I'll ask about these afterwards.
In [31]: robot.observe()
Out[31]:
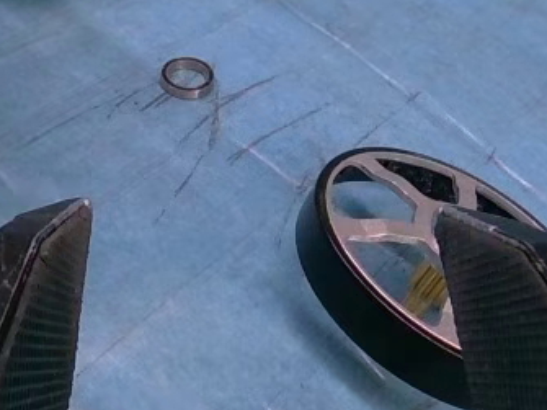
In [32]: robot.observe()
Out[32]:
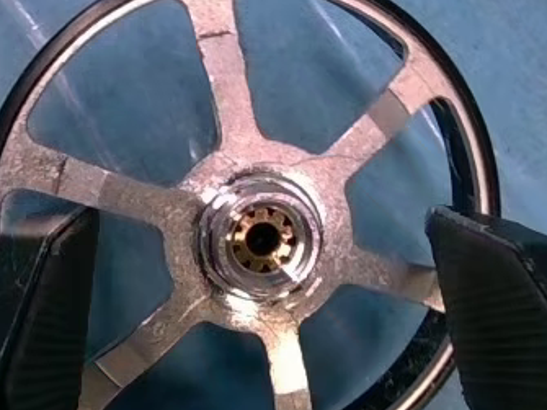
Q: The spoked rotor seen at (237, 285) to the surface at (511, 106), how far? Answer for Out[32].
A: About 3.3 inches
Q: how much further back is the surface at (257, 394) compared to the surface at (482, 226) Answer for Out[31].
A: About 2.9 inches
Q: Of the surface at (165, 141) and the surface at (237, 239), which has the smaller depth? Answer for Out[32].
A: The surface at (237, 239)
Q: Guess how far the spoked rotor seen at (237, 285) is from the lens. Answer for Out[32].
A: About 3.8 inches
